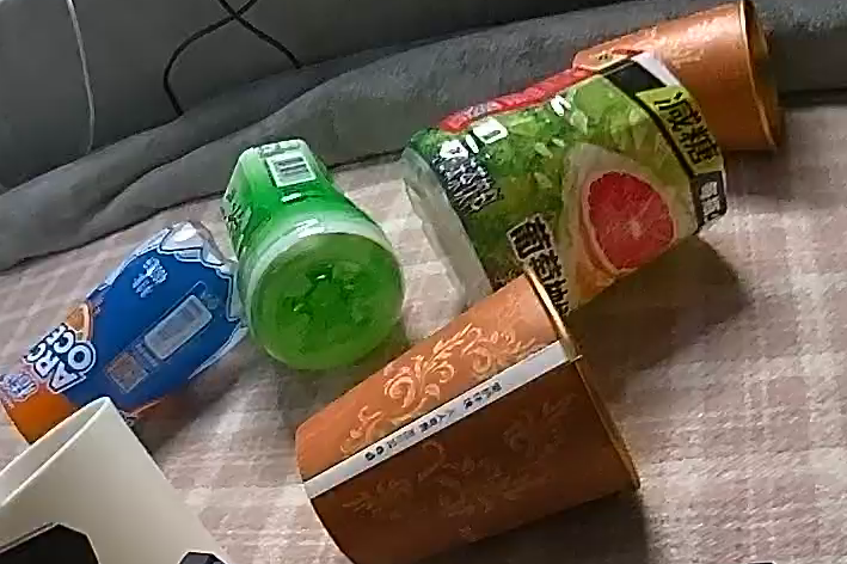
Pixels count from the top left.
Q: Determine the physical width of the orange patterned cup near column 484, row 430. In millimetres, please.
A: 56 mm.
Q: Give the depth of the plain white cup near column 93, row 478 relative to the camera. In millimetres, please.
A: 156 mm.
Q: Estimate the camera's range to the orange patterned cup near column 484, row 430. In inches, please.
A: 7.3 in.
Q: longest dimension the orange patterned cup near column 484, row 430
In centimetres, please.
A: 8.1 cm.
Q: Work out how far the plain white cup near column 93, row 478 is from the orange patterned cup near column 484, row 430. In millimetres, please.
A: 97 mm.
